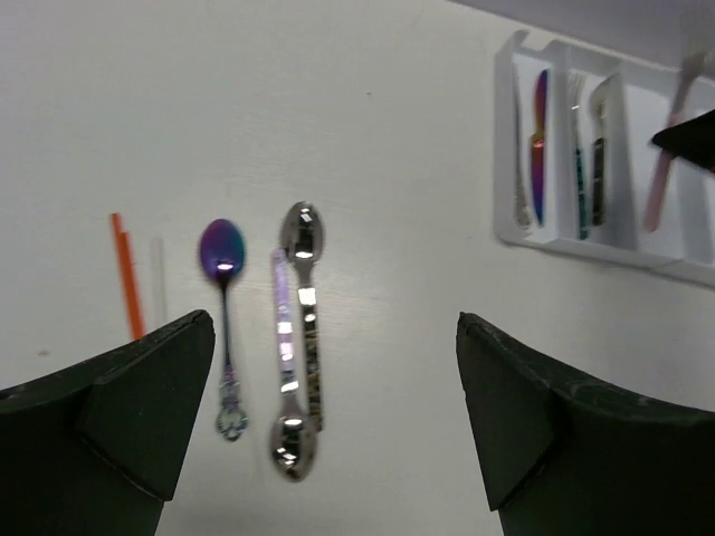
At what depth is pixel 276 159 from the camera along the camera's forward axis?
0.45m

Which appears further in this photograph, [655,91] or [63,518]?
[655,91]

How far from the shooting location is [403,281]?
45.0 cm

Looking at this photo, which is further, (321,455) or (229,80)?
(229,80)

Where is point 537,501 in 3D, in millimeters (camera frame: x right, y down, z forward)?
(36, 44, 84)

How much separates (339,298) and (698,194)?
1.644 feet

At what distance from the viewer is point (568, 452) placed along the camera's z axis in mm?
72

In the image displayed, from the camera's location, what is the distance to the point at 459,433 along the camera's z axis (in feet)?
1.40

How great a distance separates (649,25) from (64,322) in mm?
759

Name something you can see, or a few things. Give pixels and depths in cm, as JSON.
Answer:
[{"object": "orange chopstick", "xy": [126, 274], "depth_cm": 39.1}, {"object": "tray", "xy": [603, 249], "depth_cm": 48.2}]

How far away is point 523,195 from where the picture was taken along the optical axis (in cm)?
50.3

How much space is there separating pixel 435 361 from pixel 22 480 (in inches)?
15.76

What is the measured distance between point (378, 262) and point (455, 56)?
28.8cm

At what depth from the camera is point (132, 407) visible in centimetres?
9.5

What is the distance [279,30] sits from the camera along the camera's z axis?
19.21 inches

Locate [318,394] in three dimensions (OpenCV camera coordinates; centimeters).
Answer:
(-2.8, 11.2, 40.0)

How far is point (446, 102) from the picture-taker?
0.52 metres

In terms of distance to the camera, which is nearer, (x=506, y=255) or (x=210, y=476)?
(x=210, y=476)
